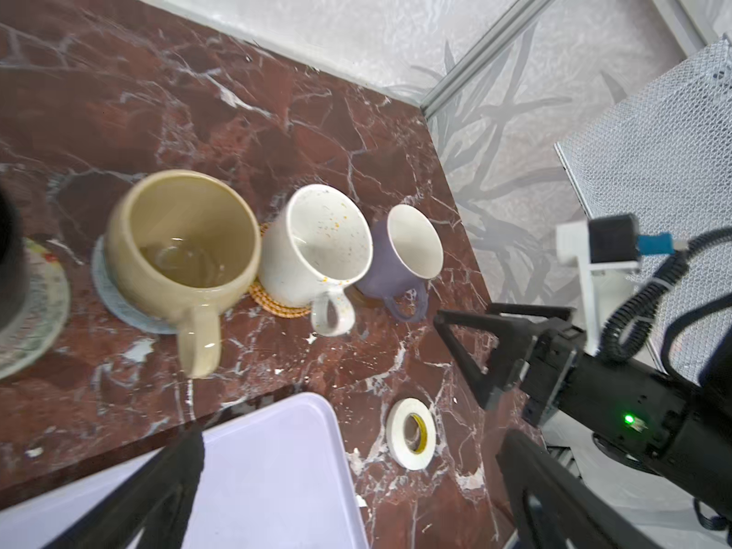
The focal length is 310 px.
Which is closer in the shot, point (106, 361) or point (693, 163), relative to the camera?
point (106, 361)

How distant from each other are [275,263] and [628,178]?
56.4 cm

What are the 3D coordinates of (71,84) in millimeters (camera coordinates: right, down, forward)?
(-269, -162, 267)

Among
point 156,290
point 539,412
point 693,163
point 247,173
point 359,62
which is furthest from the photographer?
point 359,62

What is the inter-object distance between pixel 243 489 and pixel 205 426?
58 millimetres

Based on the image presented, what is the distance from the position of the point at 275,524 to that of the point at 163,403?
0.439 ft

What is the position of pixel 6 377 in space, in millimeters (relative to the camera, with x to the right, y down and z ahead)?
(-236, 63, 190)

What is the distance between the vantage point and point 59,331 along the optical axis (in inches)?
8.20

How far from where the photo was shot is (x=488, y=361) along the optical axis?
23.1 centimetres

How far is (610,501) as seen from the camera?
56.9 cm

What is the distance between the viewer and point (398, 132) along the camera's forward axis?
0.595m

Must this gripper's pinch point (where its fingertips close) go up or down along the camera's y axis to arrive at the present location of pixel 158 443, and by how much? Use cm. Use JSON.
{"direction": "down", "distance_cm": 7.0}

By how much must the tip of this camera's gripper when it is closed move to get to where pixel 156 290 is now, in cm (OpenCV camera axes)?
(-12.5, -4.1, 9.1)

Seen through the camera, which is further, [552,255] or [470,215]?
[470,215]

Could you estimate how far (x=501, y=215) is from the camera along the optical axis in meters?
0.657

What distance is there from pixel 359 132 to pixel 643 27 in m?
0.445

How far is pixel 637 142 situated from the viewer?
0.493 metres

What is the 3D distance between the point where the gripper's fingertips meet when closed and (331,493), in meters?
0.251

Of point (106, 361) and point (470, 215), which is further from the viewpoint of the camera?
point (470, 215)

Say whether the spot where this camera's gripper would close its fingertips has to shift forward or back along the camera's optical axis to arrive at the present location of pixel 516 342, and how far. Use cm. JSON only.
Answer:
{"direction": "forward", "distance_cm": 12.0}

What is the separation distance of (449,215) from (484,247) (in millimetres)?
133

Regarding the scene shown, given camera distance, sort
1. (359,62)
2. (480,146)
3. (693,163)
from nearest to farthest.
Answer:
(693,163)
(359,62)
(480,146)

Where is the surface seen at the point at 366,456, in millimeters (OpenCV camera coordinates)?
(-1, 184, 336)

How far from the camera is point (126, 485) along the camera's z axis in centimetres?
6.7

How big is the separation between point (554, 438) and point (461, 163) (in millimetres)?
561

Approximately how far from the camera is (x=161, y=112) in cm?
31.3

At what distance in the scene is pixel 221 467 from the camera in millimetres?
247
